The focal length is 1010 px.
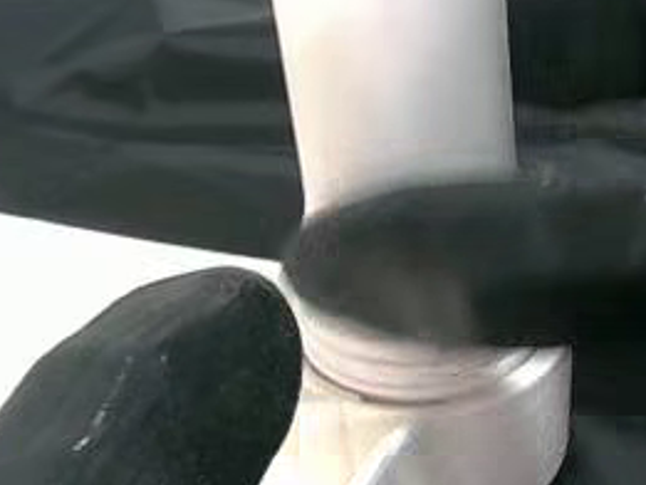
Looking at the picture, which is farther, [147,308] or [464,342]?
[464,342]

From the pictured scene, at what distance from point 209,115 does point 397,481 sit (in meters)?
0.196

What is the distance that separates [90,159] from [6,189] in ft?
0.082

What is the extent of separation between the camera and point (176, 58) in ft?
1.228

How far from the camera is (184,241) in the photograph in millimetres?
269

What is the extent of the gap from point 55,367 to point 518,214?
0.079 metres

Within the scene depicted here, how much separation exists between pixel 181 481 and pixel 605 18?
0.120m

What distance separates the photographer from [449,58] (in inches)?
5.96

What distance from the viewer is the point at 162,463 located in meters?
0.073

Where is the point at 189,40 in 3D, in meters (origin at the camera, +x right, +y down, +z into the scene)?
(-0.047, -0.073, 0.382)

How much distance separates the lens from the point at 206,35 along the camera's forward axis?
383 millimetres

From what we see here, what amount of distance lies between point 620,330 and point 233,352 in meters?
0.070

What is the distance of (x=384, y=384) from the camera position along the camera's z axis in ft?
0.547

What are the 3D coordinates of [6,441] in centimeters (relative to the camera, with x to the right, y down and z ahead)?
(-2.0, 1.3, 7.0)

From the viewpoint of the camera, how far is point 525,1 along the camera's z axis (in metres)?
0.173

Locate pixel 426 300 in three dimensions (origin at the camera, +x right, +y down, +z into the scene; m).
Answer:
(0.015, 0.009, 0.149)

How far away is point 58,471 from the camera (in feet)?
0.216

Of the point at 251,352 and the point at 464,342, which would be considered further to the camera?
the point at 464,342

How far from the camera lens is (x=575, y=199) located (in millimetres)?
138
